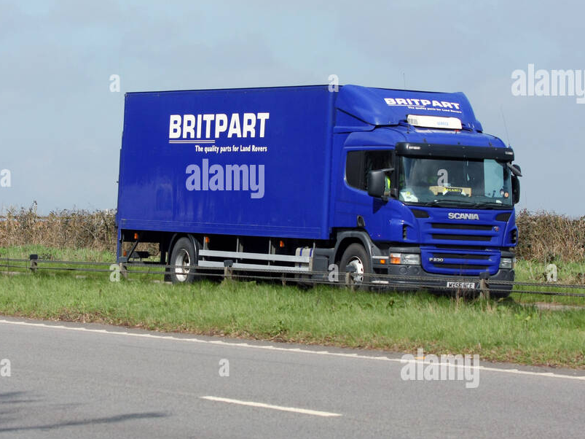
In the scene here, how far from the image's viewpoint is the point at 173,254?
90.9 ft

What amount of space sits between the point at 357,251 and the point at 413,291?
2068 mm

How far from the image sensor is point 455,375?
13651 mm

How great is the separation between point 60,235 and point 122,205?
68.5ft

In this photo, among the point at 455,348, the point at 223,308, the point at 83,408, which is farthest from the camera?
the point at 223,308

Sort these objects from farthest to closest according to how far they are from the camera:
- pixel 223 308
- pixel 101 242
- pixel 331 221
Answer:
1. pixel 101 242
2. pixel 331 221
3. pixel 223 308

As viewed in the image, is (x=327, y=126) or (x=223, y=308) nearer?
(x=223, y=308)

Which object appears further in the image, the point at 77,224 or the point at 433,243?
the point at 77,224

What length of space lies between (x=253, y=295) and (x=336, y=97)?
204 inches

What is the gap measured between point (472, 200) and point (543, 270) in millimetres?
10076

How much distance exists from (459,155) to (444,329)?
6.74 meters

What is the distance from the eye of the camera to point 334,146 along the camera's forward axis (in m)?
23.9

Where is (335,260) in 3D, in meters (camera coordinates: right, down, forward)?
(0.90, 0.86, 23.88)

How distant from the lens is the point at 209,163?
26.3 m

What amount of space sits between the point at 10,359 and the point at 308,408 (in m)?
5.37

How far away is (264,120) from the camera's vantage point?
25213mm

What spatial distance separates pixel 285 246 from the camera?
82.8 ft

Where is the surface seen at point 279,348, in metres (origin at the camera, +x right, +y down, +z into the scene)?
(-0.19, 1.89, 16.65)

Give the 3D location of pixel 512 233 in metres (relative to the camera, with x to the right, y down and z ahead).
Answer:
(4.51, 0.29, 23.56)

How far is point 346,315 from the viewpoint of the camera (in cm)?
1842

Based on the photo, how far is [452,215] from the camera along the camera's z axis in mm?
22634

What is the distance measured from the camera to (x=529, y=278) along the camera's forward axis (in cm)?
2920

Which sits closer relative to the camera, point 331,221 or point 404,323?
point 404,323
